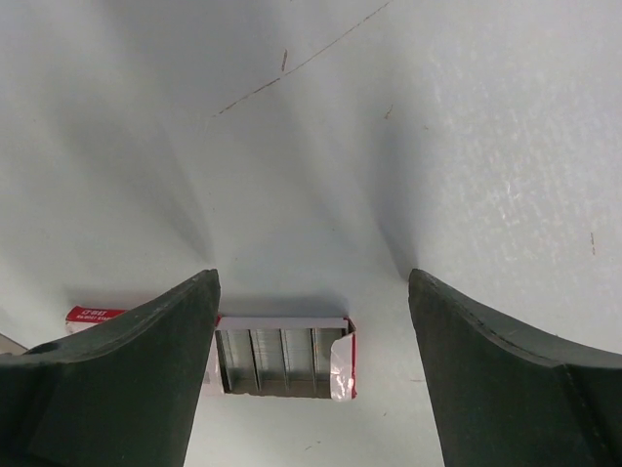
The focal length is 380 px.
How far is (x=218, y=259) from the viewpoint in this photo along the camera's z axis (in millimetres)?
158

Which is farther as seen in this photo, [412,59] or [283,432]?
[283,432]

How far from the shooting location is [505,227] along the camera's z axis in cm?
13.8

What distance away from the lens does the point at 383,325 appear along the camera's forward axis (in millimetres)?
161

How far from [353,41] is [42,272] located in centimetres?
16.4

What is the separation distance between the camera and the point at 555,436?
0.202ft

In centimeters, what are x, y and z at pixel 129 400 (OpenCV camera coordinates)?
(-3.8, 3.5, 8.0)

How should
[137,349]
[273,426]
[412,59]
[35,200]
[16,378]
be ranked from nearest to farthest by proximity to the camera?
[16,378] < [137,349] < [412,59] < [35,200] < [273,426]

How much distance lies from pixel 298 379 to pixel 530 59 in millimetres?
155

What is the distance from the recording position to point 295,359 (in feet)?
0.567

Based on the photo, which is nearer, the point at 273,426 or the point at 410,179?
the point at 410,179

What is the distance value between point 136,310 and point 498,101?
12.6cm

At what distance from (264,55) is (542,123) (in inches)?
3.66

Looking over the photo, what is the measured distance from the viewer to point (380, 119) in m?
0.128

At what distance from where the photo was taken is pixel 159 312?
0.328ft

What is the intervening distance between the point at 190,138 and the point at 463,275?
11.5cm

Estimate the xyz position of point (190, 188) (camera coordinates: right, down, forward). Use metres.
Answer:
(-0.046, -0.017, 0.146)

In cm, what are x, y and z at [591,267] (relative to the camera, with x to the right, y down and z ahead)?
(10.5, 1.3, 14.0)

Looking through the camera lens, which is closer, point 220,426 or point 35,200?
point 35,200

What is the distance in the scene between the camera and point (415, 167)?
13.3 cm

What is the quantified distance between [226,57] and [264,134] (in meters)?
0.027

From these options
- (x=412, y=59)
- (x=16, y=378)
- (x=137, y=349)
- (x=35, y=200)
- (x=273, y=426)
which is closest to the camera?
(x=16, y=378)

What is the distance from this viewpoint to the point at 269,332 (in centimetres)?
16.8
